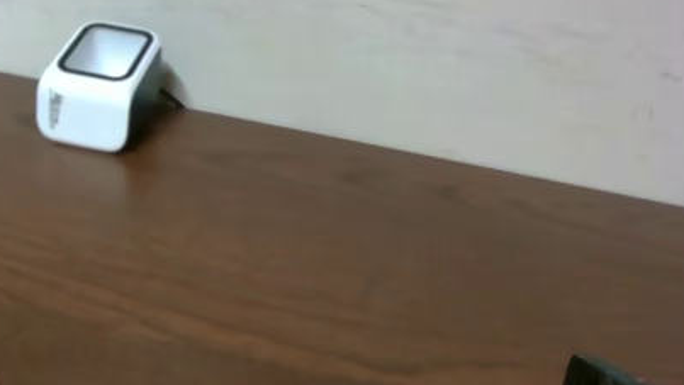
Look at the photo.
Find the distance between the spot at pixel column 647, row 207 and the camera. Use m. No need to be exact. 0.60 meters or so.
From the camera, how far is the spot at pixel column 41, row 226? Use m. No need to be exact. It's 0.37 meters away.
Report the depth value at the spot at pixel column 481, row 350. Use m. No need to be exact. Somewhere near 0.36 meters.
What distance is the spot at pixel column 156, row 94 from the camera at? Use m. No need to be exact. I'd say 0.53 meters.
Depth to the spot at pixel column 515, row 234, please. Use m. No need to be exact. Estimated at 0.50 meters.
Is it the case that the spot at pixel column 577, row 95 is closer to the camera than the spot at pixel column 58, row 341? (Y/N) N.
